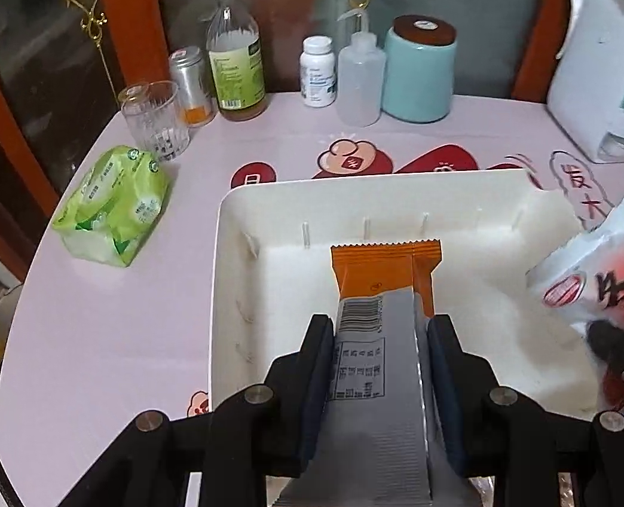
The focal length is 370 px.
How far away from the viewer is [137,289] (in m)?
0.35

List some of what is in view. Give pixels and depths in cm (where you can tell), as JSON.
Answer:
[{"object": "glass", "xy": [153, 122]}, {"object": "green tissue pack", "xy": [115, 211], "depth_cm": 36.5}, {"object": "teal canister", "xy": [419, 73], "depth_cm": 41.6}, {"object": "white tray", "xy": [234, 211], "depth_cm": 30.9}]

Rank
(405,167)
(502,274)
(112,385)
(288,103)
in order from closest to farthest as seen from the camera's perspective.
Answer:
(112,385)
(502,274)
(405,167)
(288,103)

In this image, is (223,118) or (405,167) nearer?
(405,167)

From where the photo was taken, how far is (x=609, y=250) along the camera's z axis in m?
0.13

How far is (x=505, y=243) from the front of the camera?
356 millimetres

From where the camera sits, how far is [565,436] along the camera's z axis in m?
0.06

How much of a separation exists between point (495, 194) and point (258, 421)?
0.33m

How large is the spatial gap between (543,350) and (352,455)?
0.29 m

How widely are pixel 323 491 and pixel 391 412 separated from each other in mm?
28

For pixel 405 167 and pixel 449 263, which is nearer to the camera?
pixel 449 263

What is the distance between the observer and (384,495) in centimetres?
6.9

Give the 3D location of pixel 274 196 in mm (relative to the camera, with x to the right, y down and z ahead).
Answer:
(-32, -48, 311)

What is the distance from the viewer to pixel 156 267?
367 millimetres

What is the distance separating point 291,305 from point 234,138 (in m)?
0.26

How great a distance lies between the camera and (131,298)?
1.141ft

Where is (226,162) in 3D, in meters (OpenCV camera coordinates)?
(-0.112, -0.114, 0.453)

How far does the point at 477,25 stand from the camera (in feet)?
1.50
